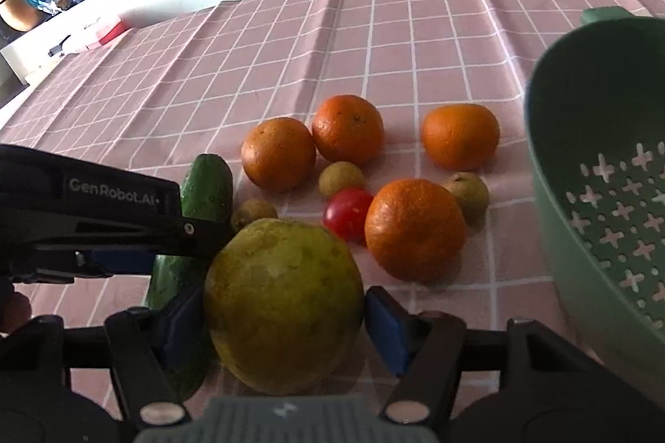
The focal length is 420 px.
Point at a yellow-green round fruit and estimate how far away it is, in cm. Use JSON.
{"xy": [284, 289], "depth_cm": 11.4}
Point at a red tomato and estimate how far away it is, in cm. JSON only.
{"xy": [346, 208], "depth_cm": 20.7}
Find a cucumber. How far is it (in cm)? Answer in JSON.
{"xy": [207, 188], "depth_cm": 23.8}
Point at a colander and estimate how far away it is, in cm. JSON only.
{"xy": [631, 105], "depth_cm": 17.0}
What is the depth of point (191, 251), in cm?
16.6
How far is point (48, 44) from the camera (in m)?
1.996
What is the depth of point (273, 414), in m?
0.057
